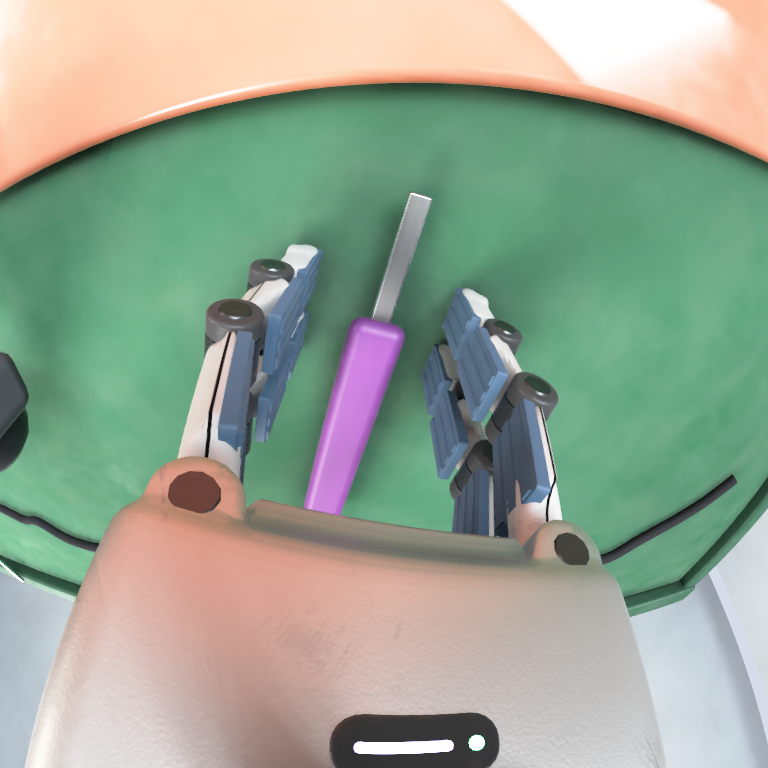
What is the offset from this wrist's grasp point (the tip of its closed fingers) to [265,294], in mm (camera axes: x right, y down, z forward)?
(-30, -8, -44)

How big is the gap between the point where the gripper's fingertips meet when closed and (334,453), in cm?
6.2

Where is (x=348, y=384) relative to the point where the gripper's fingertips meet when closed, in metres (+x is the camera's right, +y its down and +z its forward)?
(-0.011, 0.017, 0.009)

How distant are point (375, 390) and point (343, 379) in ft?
0.045

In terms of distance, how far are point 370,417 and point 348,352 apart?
0.033 meters

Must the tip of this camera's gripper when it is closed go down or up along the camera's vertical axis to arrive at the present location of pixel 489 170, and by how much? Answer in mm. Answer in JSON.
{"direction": "up", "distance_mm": 63}

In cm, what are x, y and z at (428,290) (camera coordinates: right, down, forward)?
(1.8, -3.8, 15.7)

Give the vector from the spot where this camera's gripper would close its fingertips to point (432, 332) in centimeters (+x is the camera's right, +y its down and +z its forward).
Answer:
(2.5, -0.6, 2.0)

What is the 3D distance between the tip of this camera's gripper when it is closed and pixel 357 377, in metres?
0.017

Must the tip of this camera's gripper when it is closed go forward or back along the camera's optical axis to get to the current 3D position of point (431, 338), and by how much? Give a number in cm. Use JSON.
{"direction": "forward", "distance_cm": 2.2}

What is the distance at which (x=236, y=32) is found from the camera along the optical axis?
85 millimetres

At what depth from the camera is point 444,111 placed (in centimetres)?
11.5

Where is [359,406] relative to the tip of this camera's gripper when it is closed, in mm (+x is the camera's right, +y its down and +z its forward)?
(-7, 26, 16)

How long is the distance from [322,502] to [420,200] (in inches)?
6.18

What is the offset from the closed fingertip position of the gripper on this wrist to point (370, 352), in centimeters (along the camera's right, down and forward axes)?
(-0.2, 0.5, 0.1)

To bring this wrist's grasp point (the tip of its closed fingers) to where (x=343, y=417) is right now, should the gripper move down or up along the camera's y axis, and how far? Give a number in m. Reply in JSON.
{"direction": "down", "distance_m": 0.031}

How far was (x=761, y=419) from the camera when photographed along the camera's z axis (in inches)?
8.05

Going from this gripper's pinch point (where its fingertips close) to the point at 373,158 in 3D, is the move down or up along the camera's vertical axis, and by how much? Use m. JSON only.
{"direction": "up", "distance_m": 0.065}

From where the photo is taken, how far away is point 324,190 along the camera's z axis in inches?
5.22

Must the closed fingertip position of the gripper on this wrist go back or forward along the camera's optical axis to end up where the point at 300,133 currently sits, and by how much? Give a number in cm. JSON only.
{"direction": "back", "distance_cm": 2.9}
